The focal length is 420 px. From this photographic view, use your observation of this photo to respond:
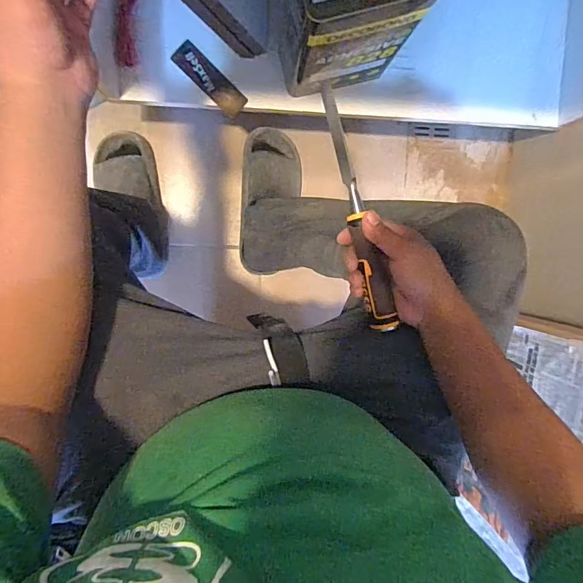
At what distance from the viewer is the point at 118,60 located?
2.164 ft

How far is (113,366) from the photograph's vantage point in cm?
37.9

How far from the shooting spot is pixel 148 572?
8.51 inches

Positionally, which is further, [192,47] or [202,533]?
[192,47]

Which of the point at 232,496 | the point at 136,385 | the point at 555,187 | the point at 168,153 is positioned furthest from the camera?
the point at 168,153

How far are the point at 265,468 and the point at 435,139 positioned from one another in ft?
2.752

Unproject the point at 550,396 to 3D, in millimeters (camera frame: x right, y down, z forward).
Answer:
(360, 146, 580)

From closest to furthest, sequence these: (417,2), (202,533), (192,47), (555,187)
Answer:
(202,533)
(417,2)
(192,47)
(555,187)

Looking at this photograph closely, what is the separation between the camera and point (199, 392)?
0.408 m

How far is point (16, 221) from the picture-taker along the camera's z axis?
1.008ft

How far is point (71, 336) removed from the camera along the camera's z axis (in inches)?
13.08

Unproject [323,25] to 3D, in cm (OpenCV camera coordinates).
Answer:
(3.8, -31.4, 49.0)

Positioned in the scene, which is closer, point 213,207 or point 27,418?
point 27,418

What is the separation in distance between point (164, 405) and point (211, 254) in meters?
0.516

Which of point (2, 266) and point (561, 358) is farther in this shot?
point (561, 358)

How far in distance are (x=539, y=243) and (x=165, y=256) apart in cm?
73.0

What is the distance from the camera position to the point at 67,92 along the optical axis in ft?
1.037

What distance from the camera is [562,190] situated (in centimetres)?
74.8

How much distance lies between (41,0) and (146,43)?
450 millimetres

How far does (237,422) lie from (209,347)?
0.099 meters

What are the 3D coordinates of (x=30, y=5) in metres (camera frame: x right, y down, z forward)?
(-0.178, -0.195, 0.284)

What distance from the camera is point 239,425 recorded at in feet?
1.112

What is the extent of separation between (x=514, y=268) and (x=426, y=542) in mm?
326
